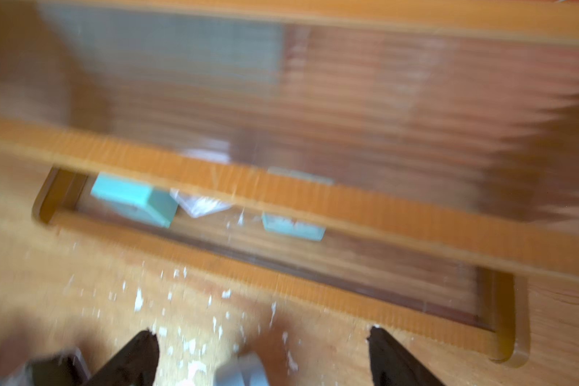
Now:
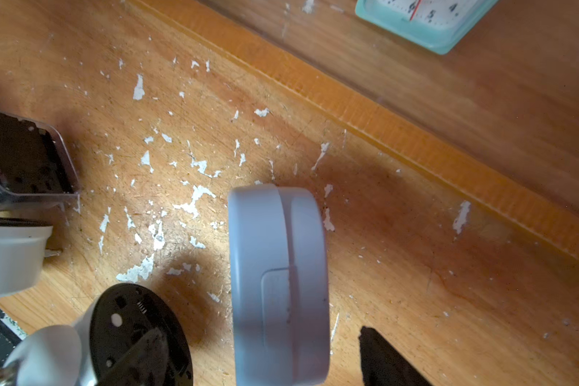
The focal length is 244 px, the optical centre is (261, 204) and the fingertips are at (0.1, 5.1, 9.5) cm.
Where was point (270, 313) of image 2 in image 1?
out of view
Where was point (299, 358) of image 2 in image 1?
out of view
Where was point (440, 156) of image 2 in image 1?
[340, 299]
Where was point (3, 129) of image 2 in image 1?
[44, 373]
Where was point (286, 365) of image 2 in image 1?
out of view
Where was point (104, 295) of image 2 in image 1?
out of view
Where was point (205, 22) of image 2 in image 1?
[179, 253]
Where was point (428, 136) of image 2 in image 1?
[330, 290]
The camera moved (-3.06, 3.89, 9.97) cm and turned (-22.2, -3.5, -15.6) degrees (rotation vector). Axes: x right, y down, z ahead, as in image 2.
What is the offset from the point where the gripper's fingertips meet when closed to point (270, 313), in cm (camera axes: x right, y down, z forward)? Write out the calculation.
Same point in image 1: out of view, so can't triangulate
Depth by eye ≈ 9.1 cm
Right of the camera ≈ 0.4 cm
Down from the camera ≈ 3.8 cm
Offset = (right, down, depth) - fingertips = (0.4, 3.8, 9.1) - (0.1, 5.1, 9.5) = (0.3, -1.3, -0.4) cm
Would the fingertips close on that exact spot? maybe
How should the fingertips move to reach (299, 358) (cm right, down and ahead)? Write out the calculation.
Same point in image 1: out of view, so can't triangulate
Depth by eye ≈ 9.5 cm
Right of the camera ≈ 1.5 cm
Down from the camera ≈ 5.6 cm
Offset = (right, down, depth) - fingertips = (1.5, 5.6, 9.5) - (0.1, 5.1, 9.5) = (1.4, 0.5, 0.0) cm
Would the fingertips close on that exact spot? yes
